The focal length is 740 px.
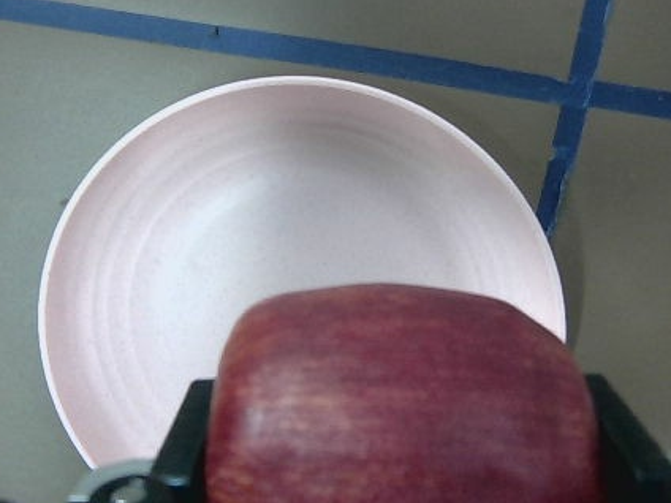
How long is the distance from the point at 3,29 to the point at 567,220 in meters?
0.231

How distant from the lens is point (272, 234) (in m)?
0.294

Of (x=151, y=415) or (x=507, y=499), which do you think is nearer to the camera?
(x=507, y=499)

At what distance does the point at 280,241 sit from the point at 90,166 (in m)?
0.082

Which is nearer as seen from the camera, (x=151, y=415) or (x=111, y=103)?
(x=111, y=103)

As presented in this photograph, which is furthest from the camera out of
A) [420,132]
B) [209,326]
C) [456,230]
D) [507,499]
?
[209,326]

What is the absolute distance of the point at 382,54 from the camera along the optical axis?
0.277 metres

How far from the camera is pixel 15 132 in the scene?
29.5 centimetres

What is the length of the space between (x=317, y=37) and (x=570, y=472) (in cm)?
19.9

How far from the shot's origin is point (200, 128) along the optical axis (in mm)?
271

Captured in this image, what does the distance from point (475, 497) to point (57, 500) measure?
272mm

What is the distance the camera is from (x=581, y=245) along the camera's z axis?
0.950 feet

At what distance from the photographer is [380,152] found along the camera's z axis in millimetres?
273

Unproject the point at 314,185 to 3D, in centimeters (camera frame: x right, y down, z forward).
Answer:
(-0.8, -2.5, 28.6)

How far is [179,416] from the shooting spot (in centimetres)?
13.5

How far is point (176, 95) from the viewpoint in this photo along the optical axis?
287 mm

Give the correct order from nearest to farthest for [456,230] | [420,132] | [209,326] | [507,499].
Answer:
[507,499] → [420,132] → [456,230] → [209,326]

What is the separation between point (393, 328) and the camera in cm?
13.2

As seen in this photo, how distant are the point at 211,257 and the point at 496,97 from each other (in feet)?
0.418

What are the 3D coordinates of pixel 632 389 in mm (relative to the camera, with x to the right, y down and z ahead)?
(121, 57, 303)

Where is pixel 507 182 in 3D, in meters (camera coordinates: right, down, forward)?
(0.059, -0.024, 0.255)

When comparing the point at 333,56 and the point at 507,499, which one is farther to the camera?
the point at 333,56

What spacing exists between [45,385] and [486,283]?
0.631 ft
